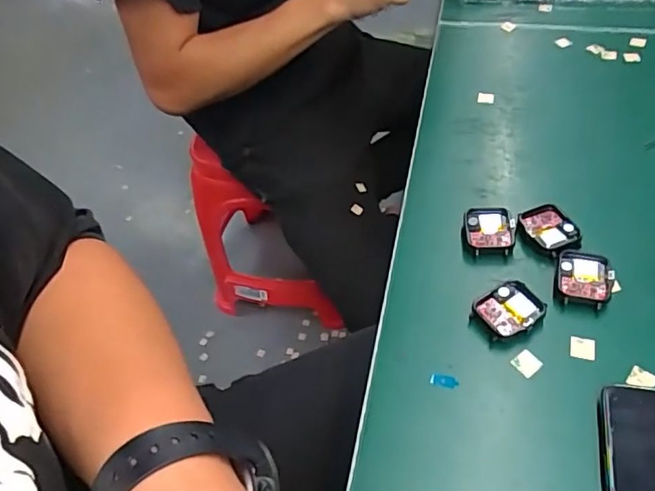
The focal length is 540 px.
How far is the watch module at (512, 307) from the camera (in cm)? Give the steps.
Endpoints: (492, 340), (536, 296)
Real span ≈ 4.3 cm
Apparent span = sqrt((536 - 492)^2 + (340 - 296)^2) = 62 px
Distance = focal length * real span / apparent span = 540 * 4.3 / 62 = 37.5 cm
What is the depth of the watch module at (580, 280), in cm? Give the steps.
Endpoints: (554, 281), (615, 281)
Real span ≈ 4.5 cm
Apparent span = 615 - 554 = 61 px
Distance = focal length * real span / apparent span = 540 * 4.5 / 61 = 39.8 cm
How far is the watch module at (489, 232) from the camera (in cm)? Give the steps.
Endpoints: (462, 232), (515, 232)
Real span ≈ 4.2 cm
Apparent span = 515 - 462 = 53 px
Distance = focal length * real span / apparent span = 540 * 4.2 / 53 = 42.8 cm
